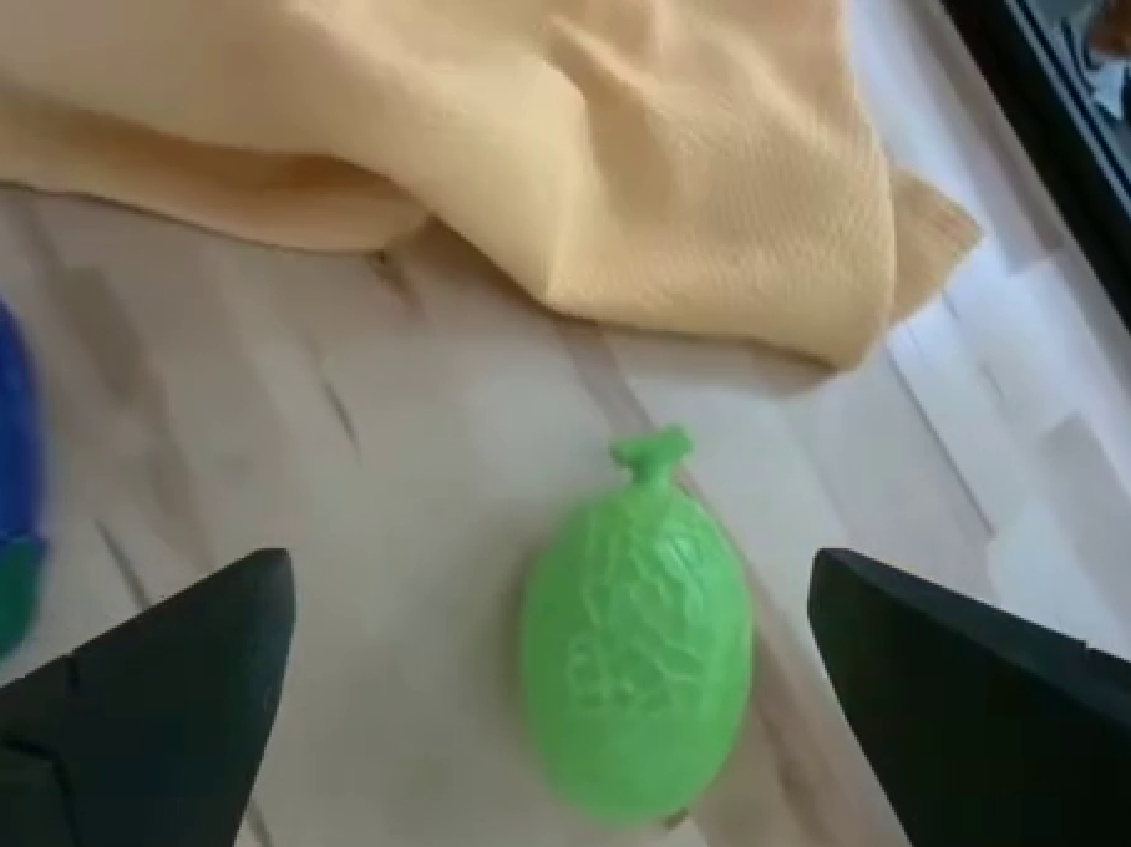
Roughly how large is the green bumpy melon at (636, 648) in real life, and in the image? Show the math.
True size ≈ 8.4 cm
Edge pixels: (636, 439), (636, 820)
Size in the image = 820 - 439 = 381 px
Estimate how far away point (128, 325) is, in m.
0.17
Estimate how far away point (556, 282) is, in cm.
20.5
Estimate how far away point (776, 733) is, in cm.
21.3
